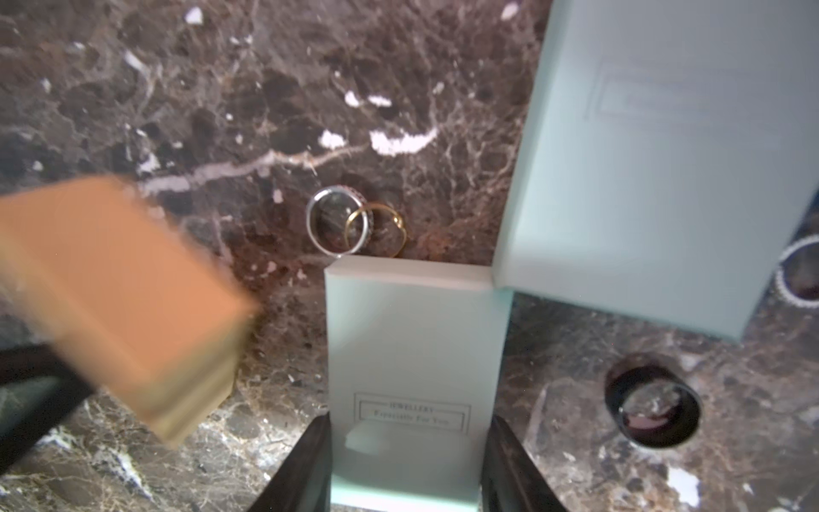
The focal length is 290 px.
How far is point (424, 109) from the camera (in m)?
0.088
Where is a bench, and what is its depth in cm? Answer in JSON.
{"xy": [178, 88], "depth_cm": 10.1}
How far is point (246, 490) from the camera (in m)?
0.135
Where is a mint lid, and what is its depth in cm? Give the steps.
Pixel: (416, 338)
Endpoints: (328, 380), (495, 393)
Size in the image = sqrt((495 - 328)^2 + (393 - 380)^2) = 168 px
Actual size: about 4.9 cm
Distance = focal length * actual size / size in the image = 290 * 4.9 / 168 = 8.5 cm
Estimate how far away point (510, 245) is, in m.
0.064
